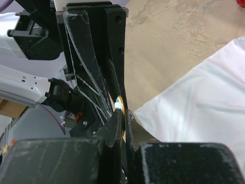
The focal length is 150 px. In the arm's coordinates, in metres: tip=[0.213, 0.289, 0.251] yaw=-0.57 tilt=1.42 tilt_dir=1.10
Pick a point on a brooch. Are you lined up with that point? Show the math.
Brooch: at (120, 102)
Spot straight below the gripper: (184, 147)
Gap right in the picture: about -0.006 m
Gap up in the picture: about 0.013 m
Picture right, in the arm's axes = (cos(yaw), sin(yaw)) = (cos(-0.57), sin(-0.57)) = (0.842, -0.540)
Picture up, in the arm's axes = (-sin(yaw), cos(yaw)) = (0.540, 0.842)
Move = gap right * picture right + gap up * picture up = -0.006 * (0.842, -0.540) + 0.013 * (0.540, 0.842) = (0.002, 0.014) m
Goal = tip + move = (0.213, 0.289) + (0.002, 0.014) = (0.215, 0.303) m
Length of the move = sqrt(0.002^2 + 0.014^2) = 0.014 m
Lined up (within 0.02 m)? 0.014 < 0.02, so yes
